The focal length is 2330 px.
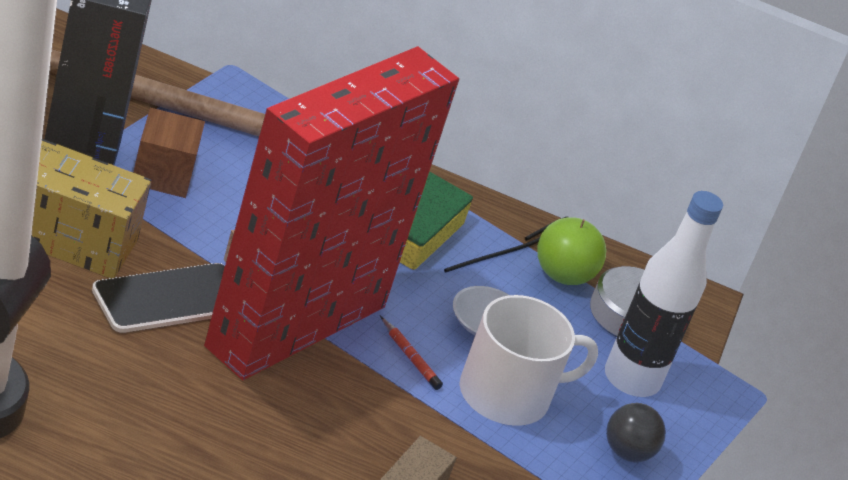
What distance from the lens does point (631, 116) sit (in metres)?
2.815

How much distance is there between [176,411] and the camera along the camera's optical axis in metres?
2.130

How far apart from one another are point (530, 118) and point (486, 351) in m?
0.719

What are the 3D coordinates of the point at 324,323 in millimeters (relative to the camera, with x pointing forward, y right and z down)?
(2233, -96, 80)

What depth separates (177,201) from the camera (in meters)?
2.355

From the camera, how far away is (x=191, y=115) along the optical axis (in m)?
2.458

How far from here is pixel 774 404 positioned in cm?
340.5

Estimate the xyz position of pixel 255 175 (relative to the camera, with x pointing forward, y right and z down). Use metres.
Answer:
(2.065, -0.150, -0.057)

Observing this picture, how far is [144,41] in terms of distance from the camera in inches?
117.44

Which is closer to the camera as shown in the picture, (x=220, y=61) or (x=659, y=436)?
(x=659, y=436)

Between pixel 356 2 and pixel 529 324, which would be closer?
pixel 529 324

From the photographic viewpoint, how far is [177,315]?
221.4cm

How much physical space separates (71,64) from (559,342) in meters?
0.544

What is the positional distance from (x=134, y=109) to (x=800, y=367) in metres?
1.389

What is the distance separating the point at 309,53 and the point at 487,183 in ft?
0.910

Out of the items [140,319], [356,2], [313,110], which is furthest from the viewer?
[356,2]

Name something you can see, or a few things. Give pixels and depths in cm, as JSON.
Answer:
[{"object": "box", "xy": [87, 209], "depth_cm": 220.0}, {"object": "mug", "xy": [512, 375], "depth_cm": 218.8}]

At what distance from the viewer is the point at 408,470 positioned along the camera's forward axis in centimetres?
210.5
